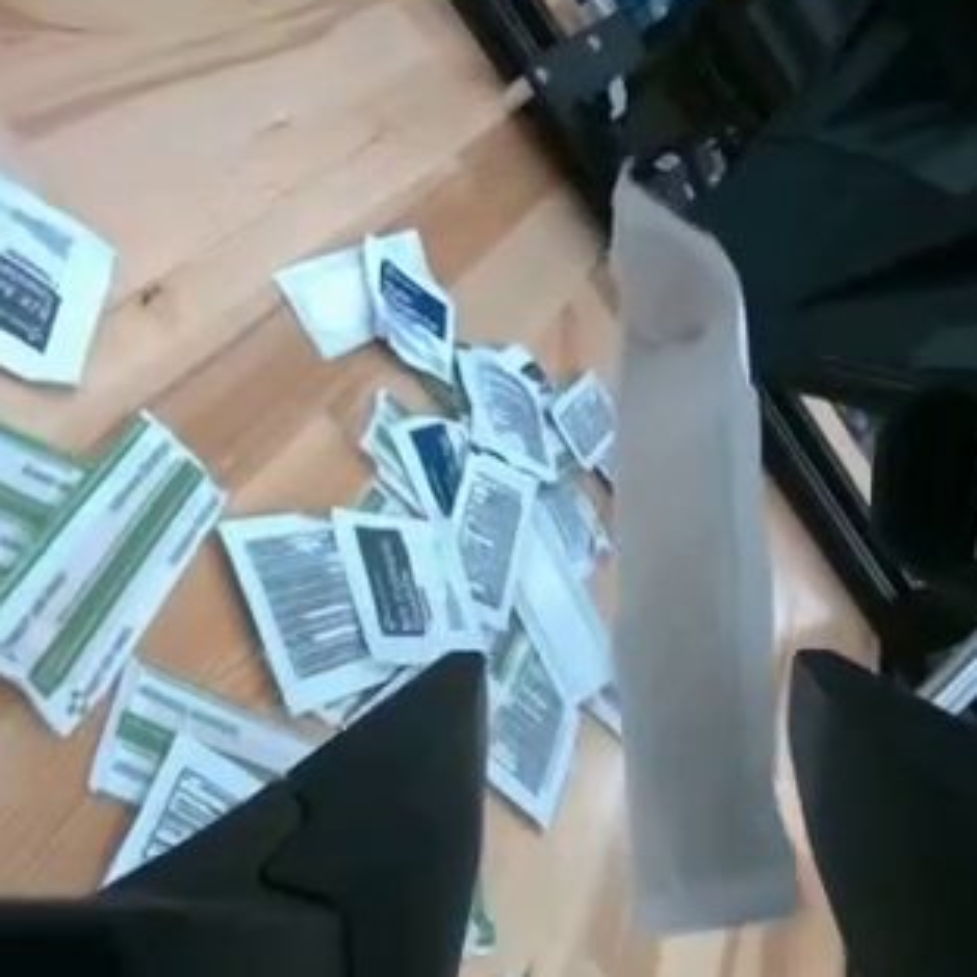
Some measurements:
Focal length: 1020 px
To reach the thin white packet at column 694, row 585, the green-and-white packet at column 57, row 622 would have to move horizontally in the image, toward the right.
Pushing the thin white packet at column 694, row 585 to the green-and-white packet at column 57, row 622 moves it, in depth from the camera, farther
